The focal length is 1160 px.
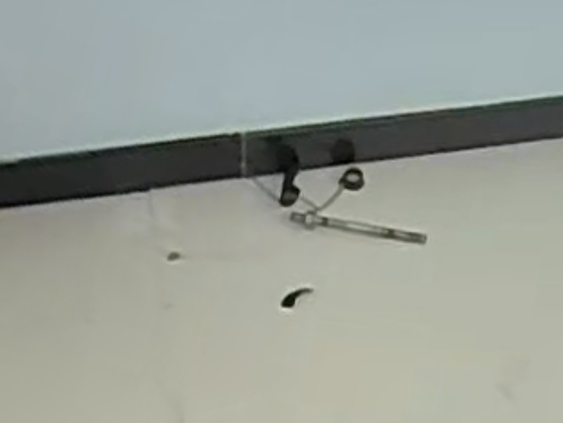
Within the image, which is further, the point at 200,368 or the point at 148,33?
the point at 200,368

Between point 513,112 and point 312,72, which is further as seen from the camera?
point 513,112

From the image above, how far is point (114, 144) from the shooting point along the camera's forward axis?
0.930 metres

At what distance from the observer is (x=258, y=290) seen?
89.6 cm

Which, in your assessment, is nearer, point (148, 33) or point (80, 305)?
point (148, 33)

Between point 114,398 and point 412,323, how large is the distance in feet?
0.736

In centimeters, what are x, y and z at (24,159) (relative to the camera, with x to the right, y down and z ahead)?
(-19.9, -4.1, 90.6)

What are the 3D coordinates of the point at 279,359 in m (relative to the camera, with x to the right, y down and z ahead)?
(-0.001, 0.108, 0.853)

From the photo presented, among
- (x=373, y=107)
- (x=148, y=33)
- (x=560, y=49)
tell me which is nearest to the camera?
(x=148, y=33)

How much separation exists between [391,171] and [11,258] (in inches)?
12.59

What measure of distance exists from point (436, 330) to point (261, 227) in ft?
0.566

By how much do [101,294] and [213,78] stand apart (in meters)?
0.196

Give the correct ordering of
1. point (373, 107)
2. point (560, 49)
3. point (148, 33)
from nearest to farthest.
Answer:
point (148, 33)
point (560, 49)
point (373, 107)

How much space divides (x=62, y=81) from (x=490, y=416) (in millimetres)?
377

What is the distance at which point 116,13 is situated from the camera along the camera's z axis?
71.2 cm

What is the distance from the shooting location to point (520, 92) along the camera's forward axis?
0.920 m

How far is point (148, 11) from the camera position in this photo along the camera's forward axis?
72.1 centimetres

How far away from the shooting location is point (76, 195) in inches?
38.34

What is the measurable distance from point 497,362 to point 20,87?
1.270 feet

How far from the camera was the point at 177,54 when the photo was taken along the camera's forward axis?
798mm

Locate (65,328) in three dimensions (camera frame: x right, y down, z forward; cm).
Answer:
(-16.3, 8.8, 89.2)

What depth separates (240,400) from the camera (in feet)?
2.686

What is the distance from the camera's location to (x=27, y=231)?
96.2 centimetres
